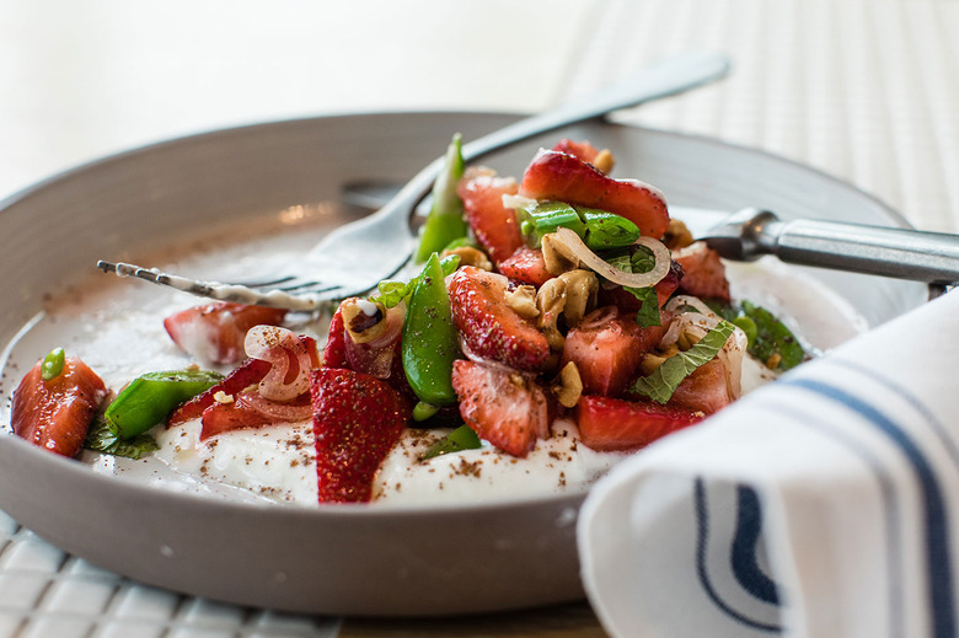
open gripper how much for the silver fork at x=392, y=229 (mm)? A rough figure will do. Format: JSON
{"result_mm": 21}
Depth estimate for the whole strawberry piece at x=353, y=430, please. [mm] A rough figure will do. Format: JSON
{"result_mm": 311}
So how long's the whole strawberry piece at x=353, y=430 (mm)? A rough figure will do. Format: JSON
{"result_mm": 29}
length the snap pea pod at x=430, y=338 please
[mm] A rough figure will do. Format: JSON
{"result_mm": 34}
